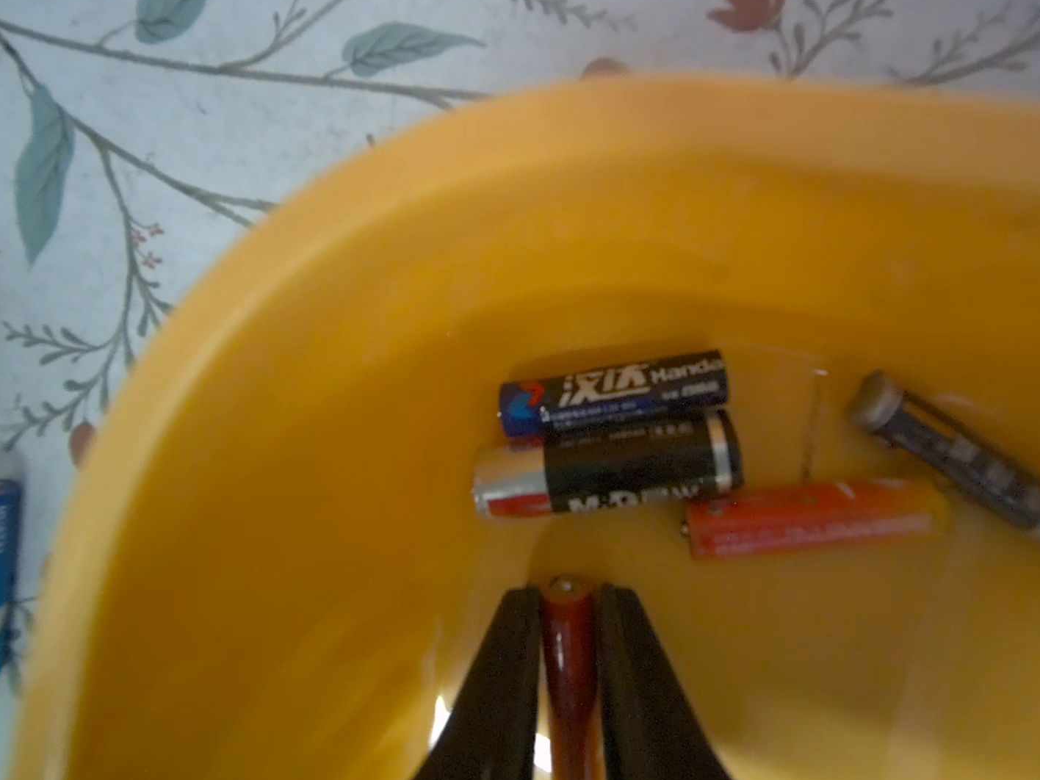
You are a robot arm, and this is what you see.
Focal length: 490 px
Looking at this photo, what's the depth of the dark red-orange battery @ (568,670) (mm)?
I'd say 79 millimetres.
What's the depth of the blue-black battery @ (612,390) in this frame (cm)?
I'd estimate 9.2 centimetres.
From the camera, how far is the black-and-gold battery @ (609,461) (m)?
I'd say 0.090 metres.
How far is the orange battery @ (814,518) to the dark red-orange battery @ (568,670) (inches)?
Around 1.9 inches, point to point.
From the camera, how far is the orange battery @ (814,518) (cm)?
It's 8.9 centimetres away.
